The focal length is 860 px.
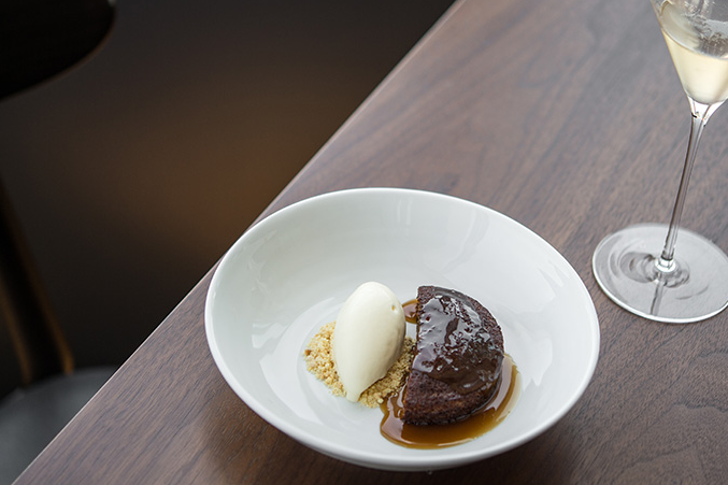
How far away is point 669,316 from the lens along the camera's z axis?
62cm

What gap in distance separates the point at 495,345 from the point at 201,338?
0.20m

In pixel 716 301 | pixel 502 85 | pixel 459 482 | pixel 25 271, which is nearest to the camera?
pixel 459 482

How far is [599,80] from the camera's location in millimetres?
827

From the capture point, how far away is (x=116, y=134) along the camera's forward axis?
1572mm

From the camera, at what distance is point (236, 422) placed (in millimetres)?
548

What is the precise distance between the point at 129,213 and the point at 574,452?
49.7 inches

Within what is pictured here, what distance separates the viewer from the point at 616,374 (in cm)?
58

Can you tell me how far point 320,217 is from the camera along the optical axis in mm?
633

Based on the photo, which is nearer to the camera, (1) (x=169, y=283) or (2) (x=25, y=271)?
(2) (x=25, y=271)

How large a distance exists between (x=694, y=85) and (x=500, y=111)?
0.77 ft

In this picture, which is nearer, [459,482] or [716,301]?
[459,482]

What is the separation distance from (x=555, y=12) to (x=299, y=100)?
0.85 meters

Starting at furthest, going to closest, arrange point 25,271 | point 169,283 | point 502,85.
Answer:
point 169,283
point 25,271
point 502,85

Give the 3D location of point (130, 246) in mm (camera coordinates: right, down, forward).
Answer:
(-449, 8, 1673)

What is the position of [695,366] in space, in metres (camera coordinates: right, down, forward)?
(0.23, 0.08, 0.59)

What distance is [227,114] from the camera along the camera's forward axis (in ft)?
5.38

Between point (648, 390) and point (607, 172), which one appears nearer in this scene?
point (648, 390)

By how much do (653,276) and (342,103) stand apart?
3.79ft

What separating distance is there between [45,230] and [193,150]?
12.1 inches

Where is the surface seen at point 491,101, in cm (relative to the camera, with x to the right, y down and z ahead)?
(12, -13, 80)

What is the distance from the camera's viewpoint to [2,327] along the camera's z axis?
1.59 meters

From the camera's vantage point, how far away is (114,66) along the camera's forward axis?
59.4 inches
